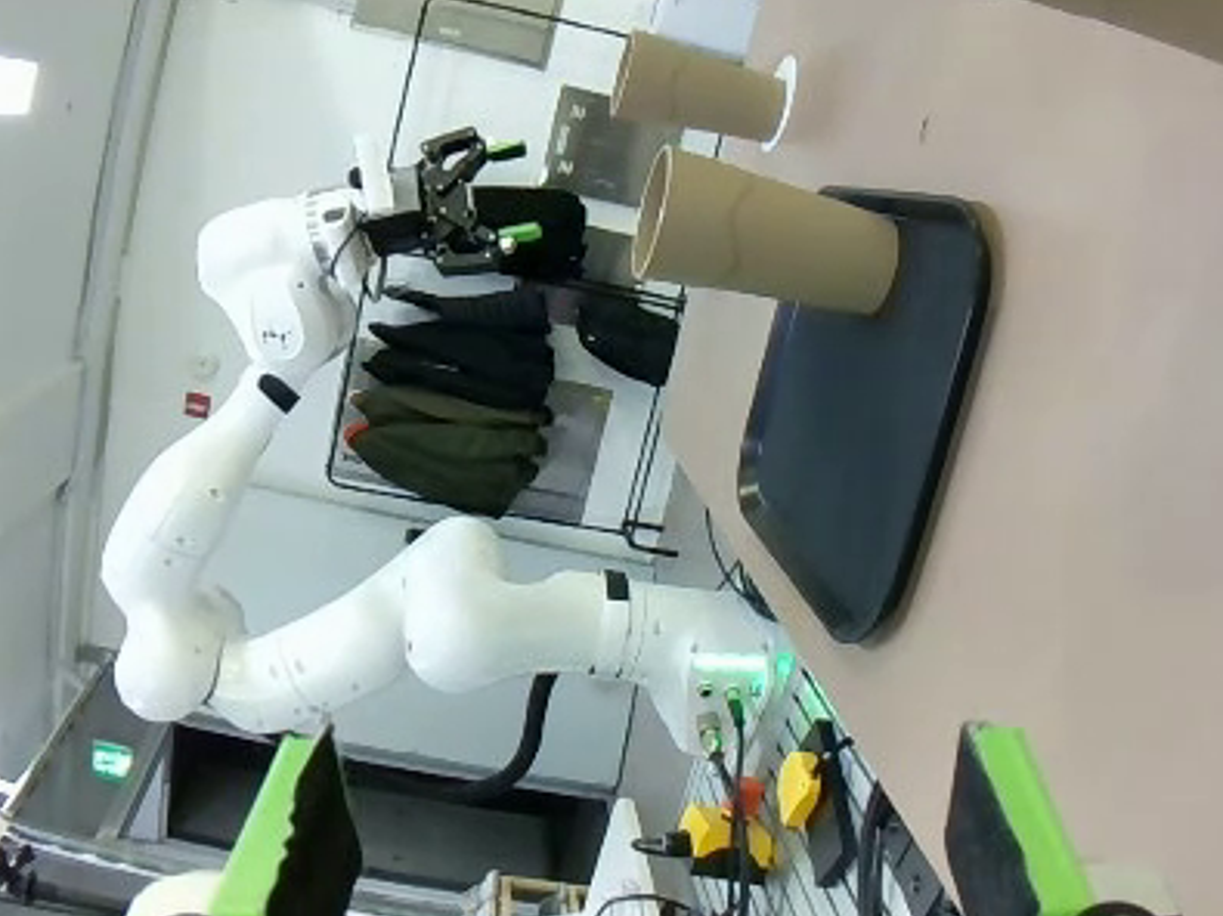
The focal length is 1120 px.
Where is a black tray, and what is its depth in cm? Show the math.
Location: (859, 397)
Edges: (806, 599), (916, 195)
Span in the image = sqrt((916 - 806)^2 + (599 - 195)^2) = 419 px
Real span ≈ 26.5 cm
Depth = focal length * real span / span in the image = 1120 * 26.5 / 419 = 70.8 cm
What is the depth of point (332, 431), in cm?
439.2
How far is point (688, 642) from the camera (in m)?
1.145
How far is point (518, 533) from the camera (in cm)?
466.6
